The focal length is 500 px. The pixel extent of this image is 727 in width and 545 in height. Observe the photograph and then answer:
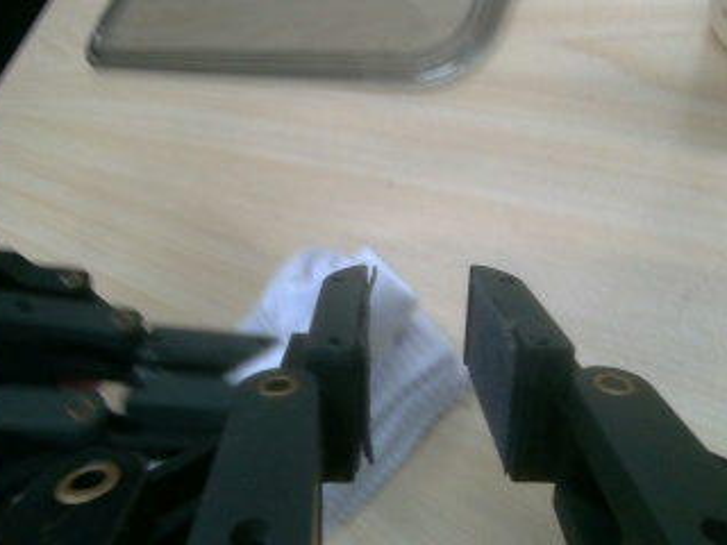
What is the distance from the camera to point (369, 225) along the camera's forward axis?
19.9 centimetres

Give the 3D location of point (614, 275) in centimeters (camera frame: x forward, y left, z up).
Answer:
(14.7, -7.6, -0.1)

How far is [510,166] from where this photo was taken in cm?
17.5

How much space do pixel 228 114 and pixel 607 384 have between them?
0.25 meters

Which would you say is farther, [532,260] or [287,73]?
[287,73]

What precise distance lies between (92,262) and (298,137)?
0.499 ft

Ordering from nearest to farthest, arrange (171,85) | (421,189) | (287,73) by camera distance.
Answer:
1. (421,189)
2. (287,73)
3. (171,85)

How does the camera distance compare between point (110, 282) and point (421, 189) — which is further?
point (110, 282)

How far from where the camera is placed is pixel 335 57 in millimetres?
237

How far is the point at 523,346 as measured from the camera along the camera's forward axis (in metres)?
0.07

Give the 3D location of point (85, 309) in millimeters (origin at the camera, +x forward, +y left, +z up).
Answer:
(139, 78, -10)

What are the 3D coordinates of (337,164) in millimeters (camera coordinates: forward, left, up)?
(217, 11, 47)

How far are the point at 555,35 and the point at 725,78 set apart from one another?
5.9 centimetres

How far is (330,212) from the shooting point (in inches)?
8.31

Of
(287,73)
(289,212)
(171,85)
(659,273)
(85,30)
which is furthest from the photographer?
(85,30)

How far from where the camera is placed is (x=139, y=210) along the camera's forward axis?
0.926 ft

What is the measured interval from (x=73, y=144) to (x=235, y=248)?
196 mm

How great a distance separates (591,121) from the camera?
0.540ft

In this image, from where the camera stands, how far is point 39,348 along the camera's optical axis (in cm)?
13.5

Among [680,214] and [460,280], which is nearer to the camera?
[680,214]

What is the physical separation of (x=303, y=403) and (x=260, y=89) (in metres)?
0.23

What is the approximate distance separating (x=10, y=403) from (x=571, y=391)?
0.294 feet

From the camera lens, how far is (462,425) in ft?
0.52
